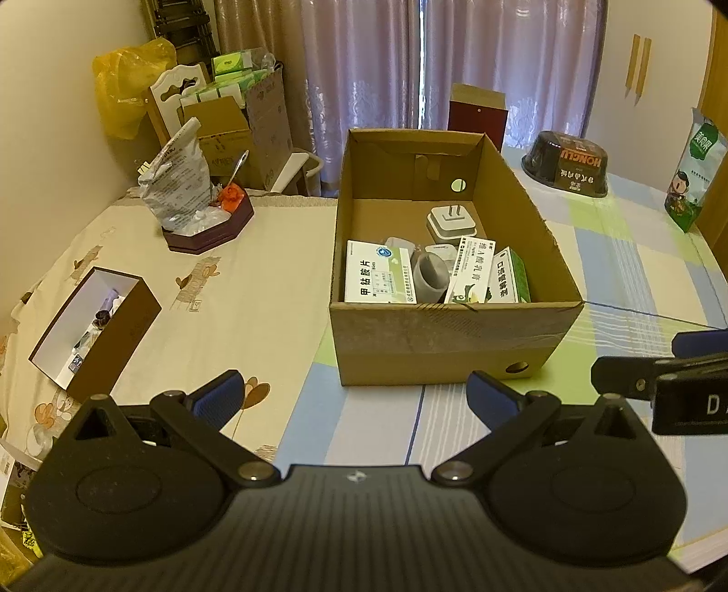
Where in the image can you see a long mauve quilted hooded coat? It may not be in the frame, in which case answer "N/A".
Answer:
N/A
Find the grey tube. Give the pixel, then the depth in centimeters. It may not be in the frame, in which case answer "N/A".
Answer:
<430, 273>, 35.0 centimeters
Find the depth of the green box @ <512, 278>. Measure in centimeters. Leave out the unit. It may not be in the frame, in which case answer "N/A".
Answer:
31.8
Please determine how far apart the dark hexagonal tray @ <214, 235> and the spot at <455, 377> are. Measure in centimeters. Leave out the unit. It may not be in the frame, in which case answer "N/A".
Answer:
82.2
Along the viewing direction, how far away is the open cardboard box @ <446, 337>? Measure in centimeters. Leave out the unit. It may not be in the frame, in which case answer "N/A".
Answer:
26.8
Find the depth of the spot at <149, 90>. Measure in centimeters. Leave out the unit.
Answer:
91.0
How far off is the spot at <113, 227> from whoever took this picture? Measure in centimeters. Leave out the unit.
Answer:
106.6
